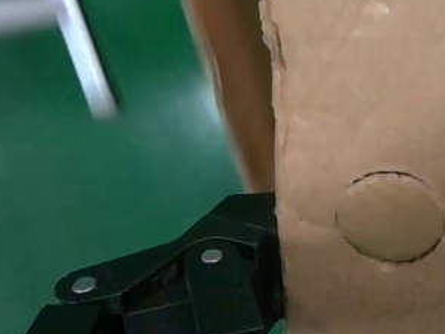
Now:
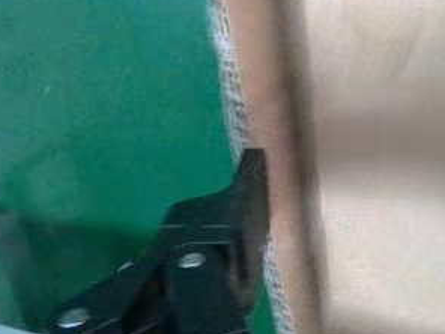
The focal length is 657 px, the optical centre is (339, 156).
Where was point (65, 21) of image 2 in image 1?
[87, 194]
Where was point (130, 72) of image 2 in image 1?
[143, 225]
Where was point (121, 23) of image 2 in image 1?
[131, 186]
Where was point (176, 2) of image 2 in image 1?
[173, 161]
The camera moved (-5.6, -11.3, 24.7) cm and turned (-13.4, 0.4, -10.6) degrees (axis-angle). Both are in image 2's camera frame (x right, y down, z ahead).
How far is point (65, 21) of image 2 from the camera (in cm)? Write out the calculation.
Same point in image 1: (87, 194)
Lens distortion: small
With the camera's turn undone = (87, 194) rotated by (13.4, -0.4, 10.6) degrees = (88, -9)
Parallax in y = -9 - 21 = -30 px
Pixels from centre = -9 - 156 = -165 px
Depth = (focal length × move down - pixels from centre × move ahead) / parallax = (657 × (-11.3) - (-165) × 24.7) / (-30) = (-7424.1 - (-4075.5)) / (-30) = -3348.6 / (-30) = 111.6 cm
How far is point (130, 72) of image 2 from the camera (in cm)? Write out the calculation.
Same point in image 1: (143, 225)
Lens distortion: small
With the camera's turn undone = (143, 225) rotated by (13.4, -0.4, 10.6) degrees = (141, 33)
Parallax in y = 33 - 72 = -39 px
Pixels from centre = 33 - 156 = -123 px
Depth = (focal length × move down - pixels from centre × move ahead) / parallax = (657 × (-11.3) - (-123) × 24.7) / (-39) = (-7424.1 - (-3038.1)) / (-39) = -4386 / (-39) = 112.5 cm
